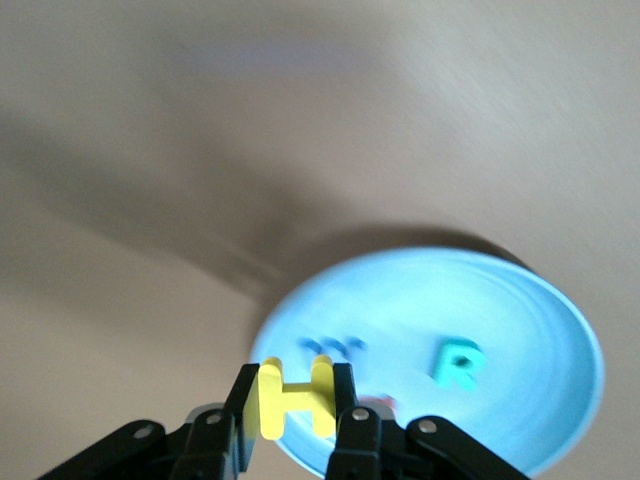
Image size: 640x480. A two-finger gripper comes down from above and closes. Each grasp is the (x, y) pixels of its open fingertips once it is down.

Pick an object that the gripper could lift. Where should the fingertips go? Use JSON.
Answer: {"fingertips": [[418, 359], [497, 363]]}

